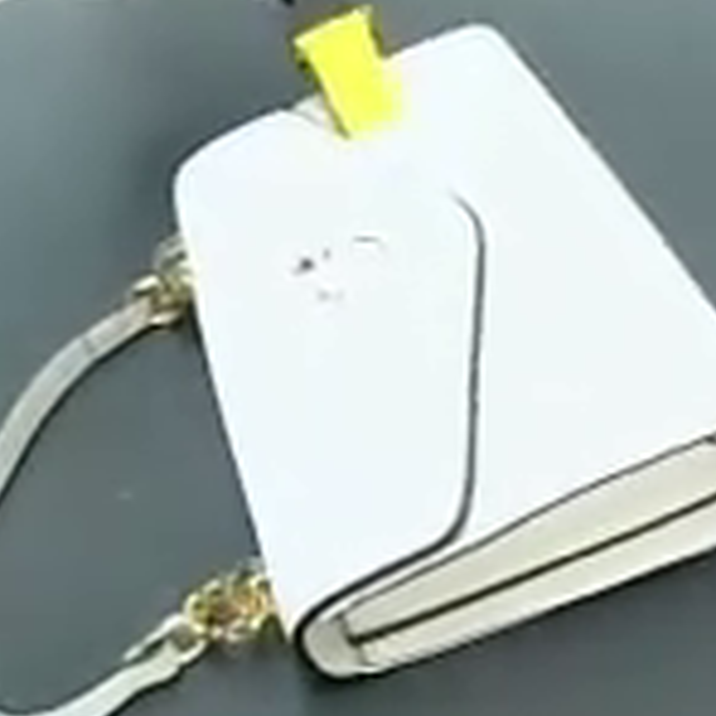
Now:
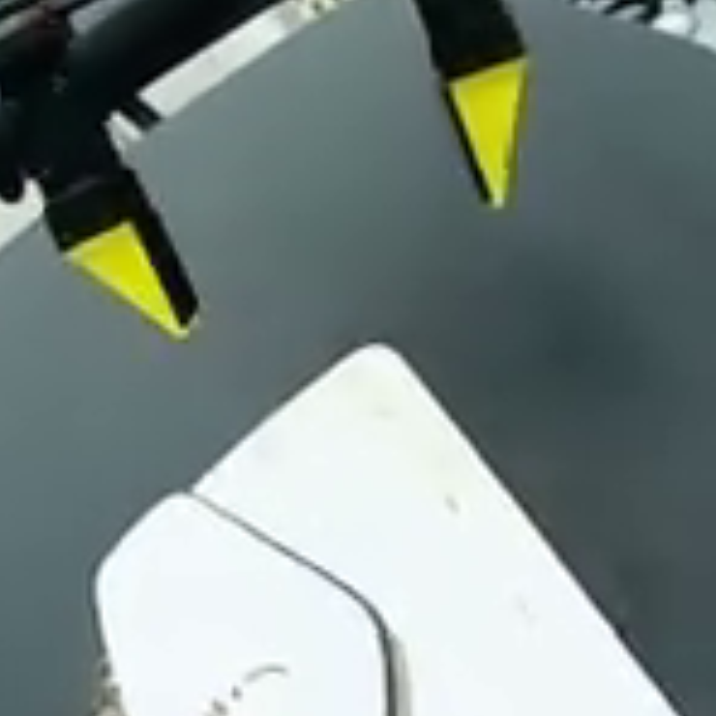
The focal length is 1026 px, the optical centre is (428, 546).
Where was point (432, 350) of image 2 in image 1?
hidden
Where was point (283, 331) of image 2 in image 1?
hidden
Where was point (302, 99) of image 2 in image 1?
out of view
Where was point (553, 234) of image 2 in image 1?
[694, 96]
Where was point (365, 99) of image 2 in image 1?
out of view
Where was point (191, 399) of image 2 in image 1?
hidden
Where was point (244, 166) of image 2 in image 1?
out of view
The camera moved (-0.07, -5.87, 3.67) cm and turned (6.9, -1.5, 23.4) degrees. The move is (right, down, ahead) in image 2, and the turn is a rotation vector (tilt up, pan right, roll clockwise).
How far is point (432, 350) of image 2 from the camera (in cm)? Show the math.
Same point in image 1: hidden, so can't triangulate
Depth ≈ 40.0 cm
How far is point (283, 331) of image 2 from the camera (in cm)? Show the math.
Same point in image 1: hidden, so can't triangulate
Depth ≈ 45.0 cm
